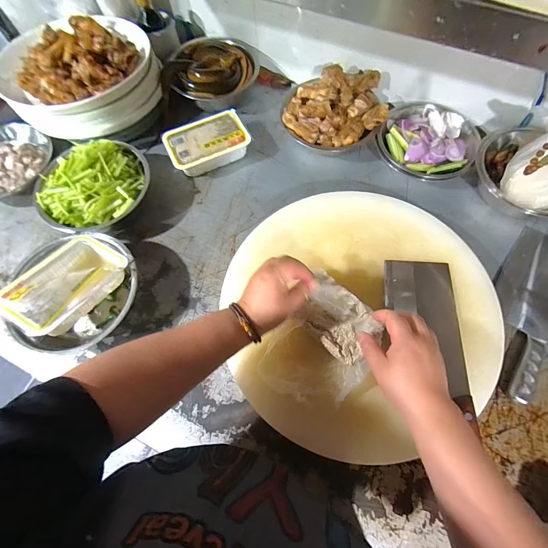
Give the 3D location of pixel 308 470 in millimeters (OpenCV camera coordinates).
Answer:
(49, 276, 403)

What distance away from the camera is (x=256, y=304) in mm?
344

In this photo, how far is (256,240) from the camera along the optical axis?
0.494m

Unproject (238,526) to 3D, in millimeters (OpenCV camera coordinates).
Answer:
(-25, 186, 212)

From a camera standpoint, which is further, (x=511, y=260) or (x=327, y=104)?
(x=327, y=104)

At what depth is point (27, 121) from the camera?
1.974ft

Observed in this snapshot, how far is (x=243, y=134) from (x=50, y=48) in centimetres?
36.3

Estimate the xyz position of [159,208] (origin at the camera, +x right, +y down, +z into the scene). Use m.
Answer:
(-0.224, -0.128, 0.597)

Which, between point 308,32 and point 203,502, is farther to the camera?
point 308,32

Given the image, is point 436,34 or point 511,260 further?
point 511,260

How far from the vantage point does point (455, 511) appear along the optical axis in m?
0.248

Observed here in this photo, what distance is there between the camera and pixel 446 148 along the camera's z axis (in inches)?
21.62

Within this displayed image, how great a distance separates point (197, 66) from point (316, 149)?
12.55 inches

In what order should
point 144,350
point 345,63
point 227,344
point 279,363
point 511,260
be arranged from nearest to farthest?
point 144,350
point 227,344
point 279,363
point 511,260
point 345,63

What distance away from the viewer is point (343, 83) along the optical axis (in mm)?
587

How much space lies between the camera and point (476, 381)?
38.4 centimetres

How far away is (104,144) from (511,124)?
0.765 metres

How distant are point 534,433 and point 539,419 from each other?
2.2cm

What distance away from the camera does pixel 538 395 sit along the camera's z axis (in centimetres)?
42.6

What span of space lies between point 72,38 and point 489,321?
87.2cm

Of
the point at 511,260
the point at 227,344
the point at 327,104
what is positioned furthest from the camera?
the point at 327,104

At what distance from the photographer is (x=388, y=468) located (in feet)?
1.304

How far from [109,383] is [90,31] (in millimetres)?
710
